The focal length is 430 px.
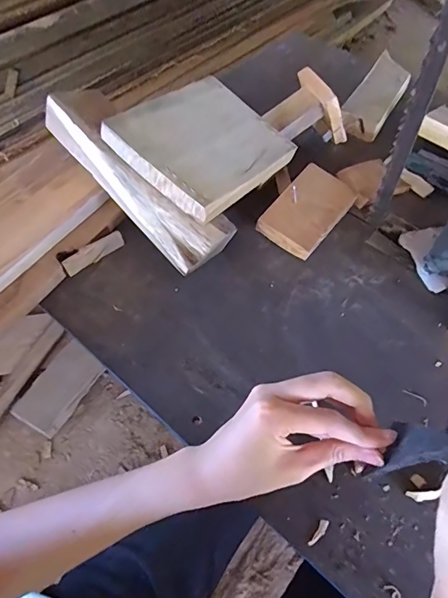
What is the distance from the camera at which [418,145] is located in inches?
20.79

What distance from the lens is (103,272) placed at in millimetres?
444

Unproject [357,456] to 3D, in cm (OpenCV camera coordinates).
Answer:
(9.1, 10.8, 29.1)

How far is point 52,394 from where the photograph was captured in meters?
1.087

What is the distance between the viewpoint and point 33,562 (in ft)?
1.091

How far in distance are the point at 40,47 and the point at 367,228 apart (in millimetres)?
1181

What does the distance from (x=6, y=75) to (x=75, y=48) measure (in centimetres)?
22.4

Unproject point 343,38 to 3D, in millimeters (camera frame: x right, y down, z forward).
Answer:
(550, -1194, 1952)

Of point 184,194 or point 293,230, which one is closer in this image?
point 184,194

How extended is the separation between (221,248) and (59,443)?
0.854 meters

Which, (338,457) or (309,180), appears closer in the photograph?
(338,457)

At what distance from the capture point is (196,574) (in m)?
0.470

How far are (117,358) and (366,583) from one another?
26.6 centimetres

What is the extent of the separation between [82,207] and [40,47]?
3.395ft

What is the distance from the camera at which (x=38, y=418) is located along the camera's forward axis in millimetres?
1059

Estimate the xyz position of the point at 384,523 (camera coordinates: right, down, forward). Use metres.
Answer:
(0.123, 0.171, 0.325)

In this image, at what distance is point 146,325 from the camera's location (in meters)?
0.414

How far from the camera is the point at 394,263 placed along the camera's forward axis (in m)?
0.462

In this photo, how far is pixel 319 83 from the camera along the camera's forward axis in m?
0.509

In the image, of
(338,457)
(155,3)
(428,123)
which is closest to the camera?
(338,457)

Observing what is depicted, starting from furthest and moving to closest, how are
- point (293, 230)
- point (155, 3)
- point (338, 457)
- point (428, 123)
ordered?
point (155, 3) → point (428, 123) → point (293, 230) → point (338, 457)

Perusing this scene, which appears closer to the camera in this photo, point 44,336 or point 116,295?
point 116,295

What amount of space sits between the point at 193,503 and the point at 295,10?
6.438 ft
